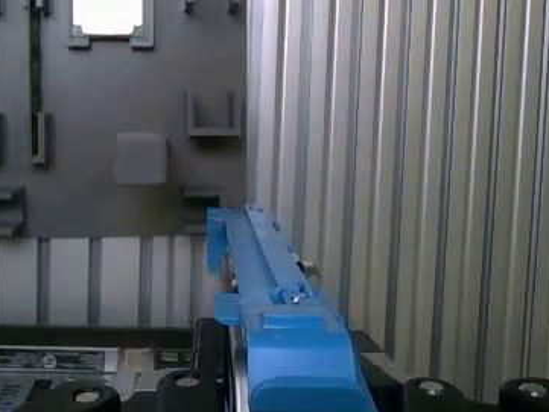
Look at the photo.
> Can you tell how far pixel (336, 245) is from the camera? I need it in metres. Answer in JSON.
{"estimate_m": 0.494}
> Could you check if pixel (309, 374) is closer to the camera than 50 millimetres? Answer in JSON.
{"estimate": false}
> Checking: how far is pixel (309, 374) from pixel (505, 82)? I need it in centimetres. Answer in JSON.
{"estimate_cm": 45.7}
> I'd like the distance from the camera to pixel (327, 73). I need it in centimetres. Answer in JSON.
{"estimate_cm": 48.6}
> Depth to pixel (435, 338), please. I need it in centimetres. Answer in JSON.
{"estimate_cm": 52.0}
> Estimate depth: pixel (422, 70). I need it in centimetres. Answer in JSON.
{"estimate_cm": 49.8}
